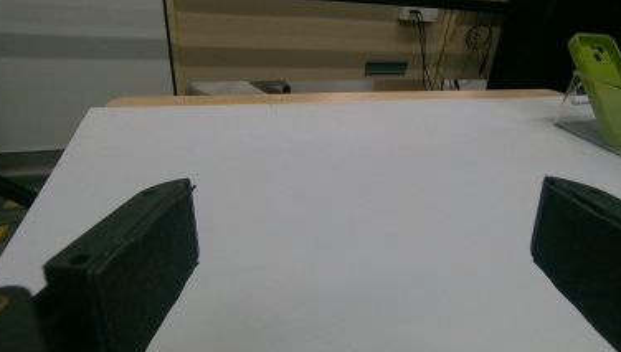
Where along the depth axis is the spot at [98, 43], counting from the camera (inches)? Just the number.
49.0
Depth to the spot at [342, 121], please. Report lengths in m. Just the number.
0.425
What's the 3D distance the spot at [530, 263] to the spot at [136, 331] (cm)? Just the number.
24.6
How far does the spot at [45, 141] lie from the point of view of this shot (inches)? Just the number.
54.2
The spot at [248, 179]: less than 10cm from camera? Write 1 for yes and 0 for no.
0
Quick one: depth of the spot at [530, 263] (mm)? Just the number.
233
